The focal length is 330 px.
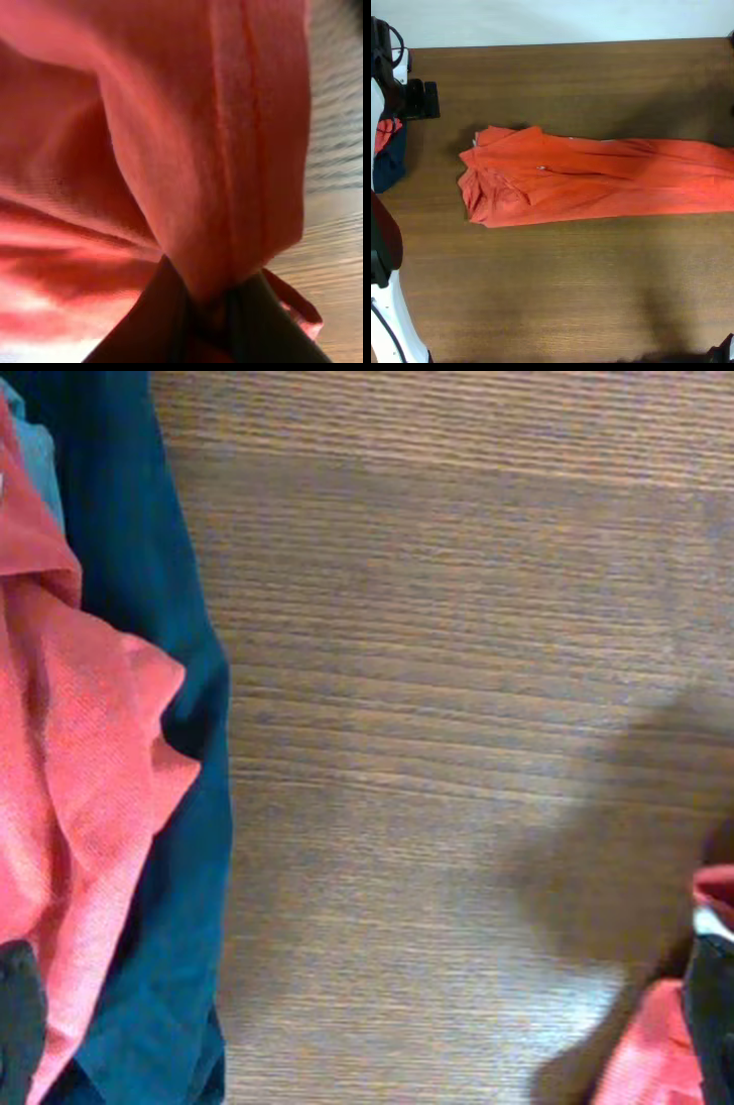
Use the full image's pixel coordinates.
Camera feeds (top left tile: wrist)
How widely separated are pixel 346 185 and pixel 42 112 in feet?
0.338

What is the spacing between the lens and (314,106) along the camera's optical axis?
94 millimetres

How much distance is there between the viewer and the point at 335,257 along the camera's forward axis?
0.120 metres

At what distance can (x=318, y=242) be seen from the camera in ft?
0.388

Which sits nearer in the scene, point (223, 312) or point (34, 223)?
point (223, 312)

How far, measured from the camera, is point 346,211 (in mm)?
109

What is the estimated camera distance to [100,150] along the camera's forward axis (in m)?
0.112

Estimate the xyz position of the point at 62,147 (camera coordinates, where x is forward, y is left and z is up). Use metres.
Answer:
(0.113, 0.040, 0.011)

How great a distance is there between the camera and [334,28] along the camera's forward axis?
83 mm

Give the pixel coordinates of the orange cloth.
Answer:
[220,151]

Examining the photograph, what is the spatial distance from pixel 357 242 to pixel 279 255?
2.9 cm

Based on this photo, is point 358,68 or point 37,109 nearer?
point 358,68

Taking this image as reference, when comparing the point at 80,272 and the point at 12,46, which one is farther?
the point at 80,272

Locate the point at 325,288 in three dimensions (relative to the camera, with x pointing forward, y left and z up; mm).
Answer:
(129, -59, -43)

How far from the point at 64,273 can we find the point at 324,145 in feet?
0.385

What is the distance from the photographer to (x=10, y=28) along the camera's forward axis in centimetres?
10.0

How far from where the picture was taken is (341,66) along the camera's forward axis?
0.087 metres
